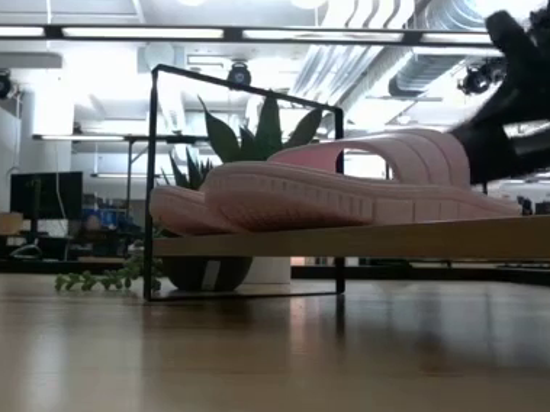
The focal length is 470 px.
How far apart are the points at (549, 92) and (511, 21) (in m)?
0.101
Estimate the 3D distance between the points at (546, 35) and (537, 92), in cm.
5.9
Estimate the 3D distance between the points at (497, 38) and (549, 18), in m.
0.098
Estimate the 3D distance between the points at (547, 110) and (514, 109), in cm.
3.2
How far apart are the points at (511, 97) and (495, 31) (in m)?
0.079
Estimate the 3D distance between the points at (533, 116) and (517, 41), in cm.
9.9
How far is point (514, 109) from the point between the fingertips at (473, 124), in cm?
4.5
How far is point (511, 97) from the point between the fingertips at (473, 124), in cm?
6.2
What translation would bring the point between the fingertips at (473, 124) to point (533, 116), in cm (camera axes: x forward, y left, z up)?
-5.0, -3.7, -0.1
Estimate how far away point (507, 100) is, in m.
0.510
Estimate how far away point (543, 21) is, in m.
0.506
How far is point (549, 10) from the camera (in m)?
0.501
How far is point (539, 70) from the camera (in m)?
0.480
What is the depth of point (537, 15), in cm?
51.1
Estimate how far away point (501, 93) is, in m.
0.532
